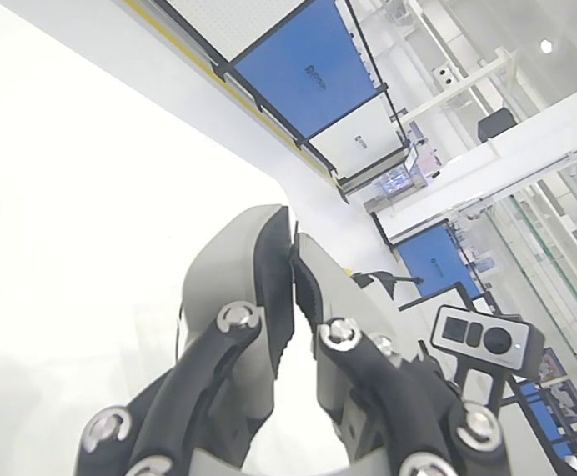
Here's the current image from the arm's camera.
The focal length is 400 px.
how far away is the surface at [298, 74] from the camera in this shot 262.0 cm
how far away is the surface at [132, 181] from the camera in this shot 39.3 cm
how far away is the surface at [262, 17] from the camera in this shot 218.6 cm
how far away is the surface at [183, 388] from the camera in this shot 8.0 cm
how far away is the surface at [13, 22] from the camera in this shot 34.7 cm
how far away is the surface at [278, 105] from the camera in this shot 282.9 cm
